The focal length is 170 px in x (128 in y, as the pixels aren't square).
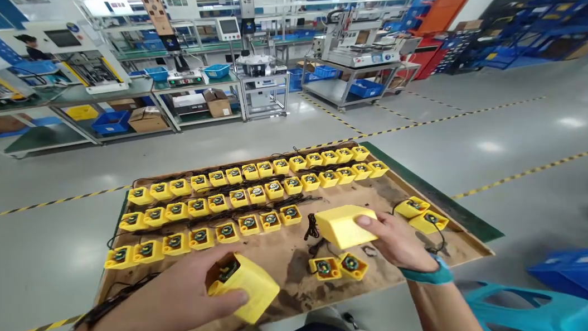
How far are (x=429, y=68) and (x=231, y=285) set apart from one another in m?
5.340

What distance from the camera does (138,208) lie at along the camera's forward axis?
616 millimetres

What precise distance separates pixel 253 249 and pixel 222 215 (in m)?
0.191

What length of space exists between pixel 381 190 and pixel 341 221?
61.5cm

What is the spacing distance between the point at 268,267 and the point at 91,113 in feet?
13.263

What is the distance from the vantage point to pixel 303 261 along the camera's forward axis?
1.767 ft

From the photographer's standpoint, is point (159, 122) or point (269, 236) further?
point (159, 122)

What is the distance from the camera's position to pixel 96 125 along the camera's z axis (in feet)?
7.372

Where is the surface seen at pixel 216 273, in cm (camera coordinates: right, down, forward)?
(-10.4, 19.2, 21.7)

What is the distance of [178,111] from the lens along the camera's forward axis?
240.1 cm

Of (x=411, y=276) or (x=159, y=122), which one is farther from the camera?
(x=159, y=122)

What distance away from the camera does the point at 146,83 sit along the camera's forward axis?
204.1cm

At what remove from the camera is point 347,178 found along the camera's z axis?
2.495ft

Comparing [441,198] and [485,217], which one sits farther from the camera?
[485,217]

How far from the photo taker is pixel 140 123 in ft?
6.787

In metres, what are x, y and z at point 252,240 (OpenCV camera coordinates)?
(-0.144, 0.337, 0.572)

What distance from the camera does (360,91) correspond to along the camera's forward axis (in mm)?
3066

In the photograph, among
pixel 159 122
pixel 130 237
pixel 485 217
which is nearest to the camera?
pixel 130 237

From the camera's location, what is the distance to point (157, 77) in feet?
6.710

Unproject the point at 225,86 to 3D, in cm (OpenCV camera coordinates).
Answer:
(-106.9, -160.9, 259.2)

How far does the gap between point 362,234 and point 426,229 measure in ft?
1.665

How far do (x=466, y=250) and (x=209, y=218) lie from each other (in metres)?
0.871

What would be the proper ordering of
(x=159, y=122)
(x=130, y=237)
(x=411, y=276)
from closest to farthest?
(x=411, y=276), (x=130, y=237), (x=159, y=122)
